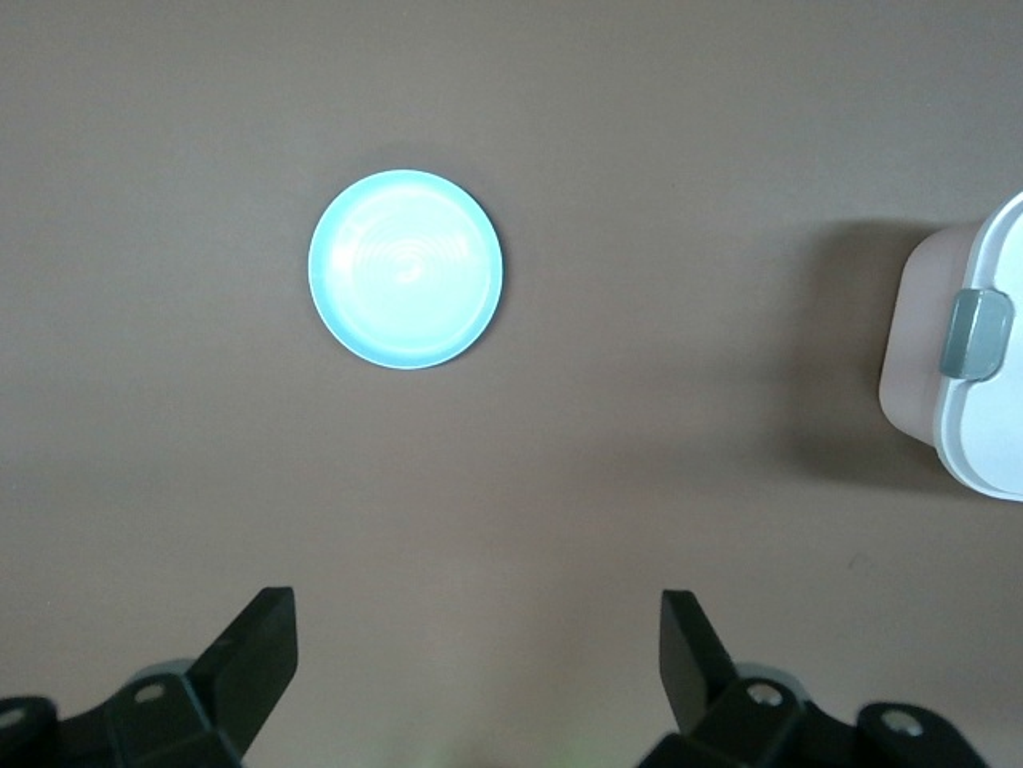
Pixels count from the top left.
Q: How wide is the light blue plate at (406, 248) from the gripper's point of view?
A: Best guess: 18.2 cm.
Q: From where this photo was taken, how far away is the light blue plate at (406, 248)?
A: It's about 59.2 cm away.
